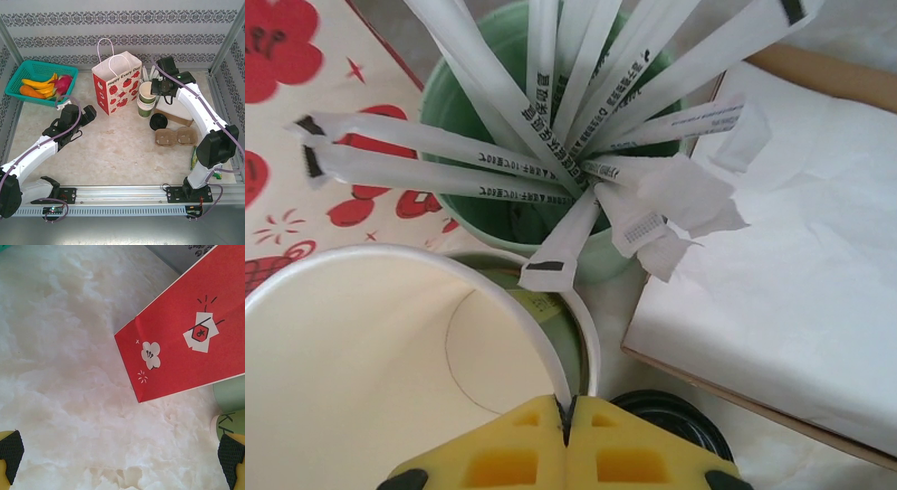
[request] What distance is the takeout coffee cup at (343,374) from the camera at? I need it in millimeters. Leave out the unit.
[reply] 130
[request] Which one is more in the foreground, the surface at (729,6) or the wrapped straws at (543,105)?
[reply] wrapped straws at (543,105)
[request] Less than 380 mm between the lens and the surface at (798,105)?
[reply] yes
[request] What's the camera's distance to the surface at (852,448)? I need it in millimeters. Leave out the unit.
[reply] 242
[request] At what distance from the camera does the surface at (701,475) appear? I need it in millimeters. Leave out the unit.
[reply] 61
